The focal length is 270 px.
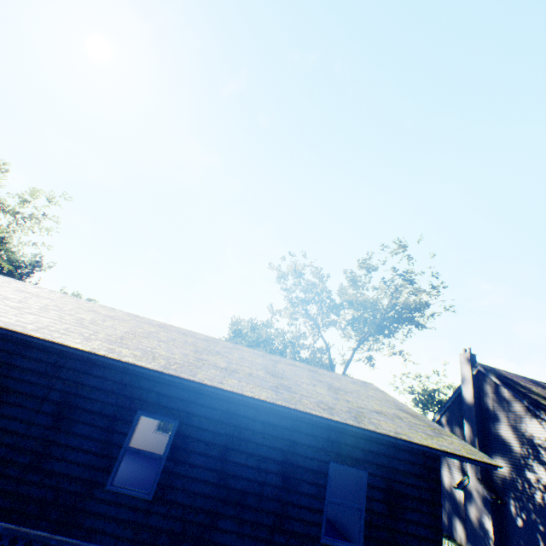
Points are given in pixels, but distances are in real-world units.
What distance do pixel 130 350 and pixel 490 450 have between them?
23256 mm

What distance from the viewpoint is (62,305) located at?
9688mm

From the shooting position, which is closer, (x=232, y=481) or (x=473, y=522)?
(x=232, y=481)

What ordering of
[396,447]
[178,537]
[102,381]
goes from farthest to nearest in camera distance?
[396,447] → [102,381] → [178,537]

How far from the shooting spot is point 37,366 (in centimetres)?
673

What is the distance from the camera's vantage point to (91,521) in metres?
5.75

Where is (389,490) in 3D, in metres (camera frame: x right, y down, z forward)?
(2.98, 5.59, 7.00)

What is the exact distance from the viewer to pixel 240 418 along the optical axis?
23.2 ft

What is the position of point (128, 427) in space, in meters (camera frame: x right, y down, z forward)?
(-3.47, 3.71, 6.54)

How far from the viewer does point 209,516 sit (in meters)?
6.13

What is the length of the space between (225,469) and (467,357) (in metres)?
21.9

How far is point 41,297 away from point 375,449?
482 inches

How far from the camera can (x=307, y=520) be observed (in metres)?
6.43

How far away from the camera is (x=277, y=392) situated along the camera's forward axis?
7.03 m

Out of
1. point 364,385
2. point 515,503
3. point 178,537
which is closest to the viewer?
point 178,537

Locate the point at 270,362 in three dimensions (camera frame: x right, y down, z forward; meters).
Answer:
(-0.08, 3.54, 10.84)

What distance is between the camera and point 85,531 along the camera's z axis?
5672mm

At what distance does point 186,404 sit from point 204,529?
101 inches

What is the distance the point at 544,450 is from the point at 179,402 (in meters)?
20.4

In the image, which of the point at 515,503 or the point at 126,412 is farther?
the point at 515,503

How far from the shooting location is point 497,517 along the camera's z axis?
641 inches

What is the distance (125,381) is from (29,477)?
8.04 feet

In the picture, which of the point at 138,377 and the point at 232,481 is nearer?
the point at 232,481
